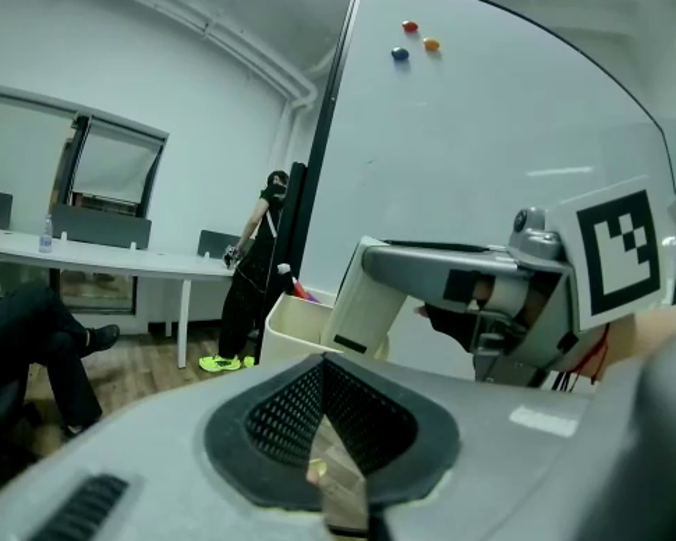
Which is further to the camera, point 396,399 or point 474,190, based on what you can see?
point 474,190

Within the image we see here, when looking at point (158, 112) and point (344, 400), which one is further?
point (158, 112)

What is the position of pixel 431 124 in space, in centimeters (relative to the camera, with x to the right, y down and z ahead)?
(13.9, -20.5, 25.3)

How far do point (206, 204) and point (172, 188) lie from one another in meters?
0.353

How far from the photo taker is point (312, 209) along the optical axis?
0.904ft

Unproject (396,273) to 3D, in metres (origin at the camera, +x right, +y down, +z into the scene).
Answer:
(0.038, 0.002, 0.135)

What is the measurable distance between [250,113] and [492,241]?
247.5 cm

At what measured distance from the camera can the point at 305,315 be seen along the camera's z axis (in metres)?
0.232

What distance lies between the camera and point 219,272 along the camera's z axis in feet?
4.400

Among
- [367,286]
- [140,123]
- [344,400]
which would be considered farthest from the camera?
[140,123]

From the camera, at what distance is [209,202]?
5.610 ft

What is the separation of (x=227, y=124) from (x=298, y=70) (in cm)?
99.5

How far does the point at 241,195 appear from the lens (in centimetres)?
195.0

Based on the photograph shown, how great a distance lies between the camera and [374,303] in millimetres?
171

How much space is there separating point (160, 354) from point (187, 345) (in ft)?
0.879

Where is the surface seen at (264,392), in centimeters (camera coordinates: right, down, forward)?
(-2.7, 4.7, 7.1)

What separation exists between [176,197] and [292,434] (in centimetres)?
208.9

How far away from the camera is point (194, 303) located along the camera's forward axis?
5.858 feet

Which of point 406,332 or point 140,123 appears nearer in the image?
point 406,332

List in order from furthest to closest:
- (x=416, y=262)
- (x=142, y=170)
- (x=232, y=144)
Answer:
(x=232, y=144)
(x=142, y=170)
(x=416, y=262)

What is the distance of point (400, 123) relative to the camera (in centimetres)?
25.6

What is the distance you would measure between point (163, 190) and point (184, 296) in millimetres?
997

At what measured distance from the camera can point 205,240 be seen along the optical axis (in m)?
1.684
